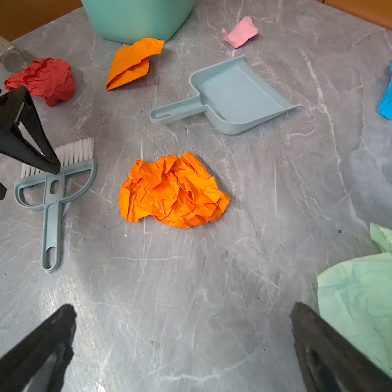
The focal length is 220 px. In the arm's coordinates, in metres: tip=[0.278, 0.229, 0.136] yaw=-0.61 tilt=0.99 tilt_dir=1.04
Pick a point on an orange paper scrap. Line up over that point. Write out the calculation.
Orange paper scrap: at (172, 190)
Going straight down, the gripper lands at: (197, 319)
Gap right in the image ≈ -0.022 m
Gap up in the image ≈ 0.117 m
Image right, in the arm's axes = (cos(yaw), sin(yaw)) = (cos(-0.61), sin(-0.61)) = (0.820, -0.573)
Image up, in the arm's axes = (-sin(yaw), cos(yaw)) = (0.573, 0.820)
Move = gap right × image right + gap up × image up = -0.022 × (0.820, -0.573) + 0.117 × (0.573, 0.820) = (0.049, 0.109) m
Goal = tip + move = (0.278, 0.229) + (0.049, 0.109) = (0.327, 0.338) m
Length of the move = √(0.049² + 0.109²) = 0.120 m
Lined up before the move (within 0.02 m)? 0.120 ≥ 0.02, so no
